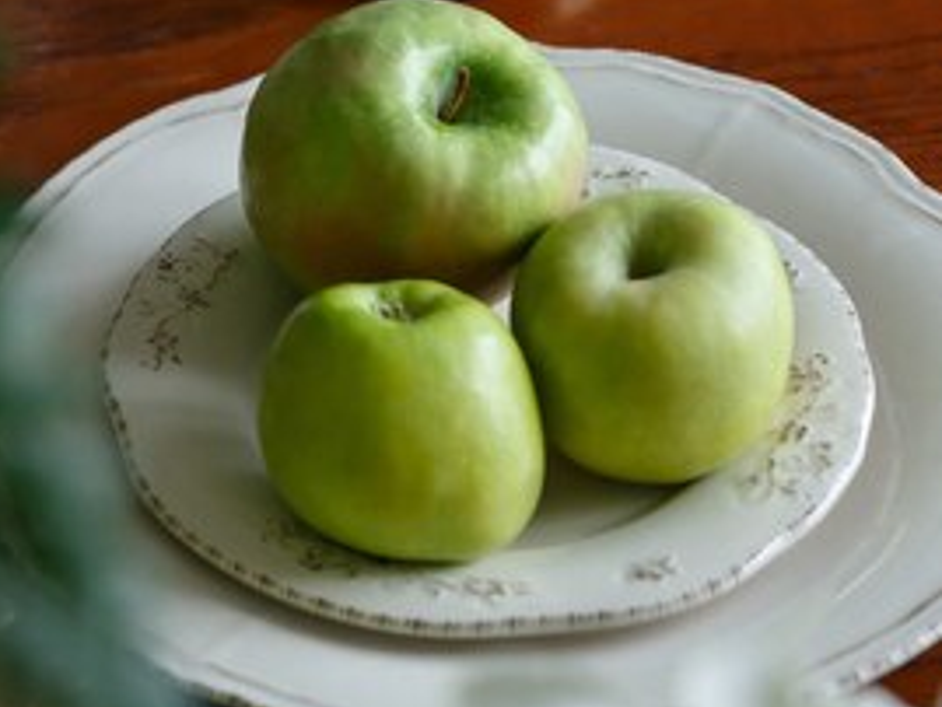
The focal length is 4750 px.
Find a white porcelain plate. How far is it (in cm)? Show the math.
Position in the image: (576, 519)
Endpoints: (113, 421), (835, 498)
Apparent size = √((835 - 113)² + (498 - 421)²) = 726 px
True size ≈ 15.9 cm
Depth = focal length · true size / apparent size = 4750 · 15.9 / 726 = 104.0 cm
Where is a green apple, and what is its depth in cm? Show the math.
Position in the image: (407, 148)
Endpoints: (239, 180), (579, 113)
Apparent size = √((579 - 239)² + (180 - 113)²) = 347 px
True size ≈ 7.9 cm
Depth = focal length · true size / apparent size = 4750 · 7.9 / 347 = 108.1 cm
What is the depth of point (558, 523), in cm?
104.2
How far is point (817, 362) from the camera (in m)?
1.069
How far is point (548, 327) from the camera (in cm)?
104.4
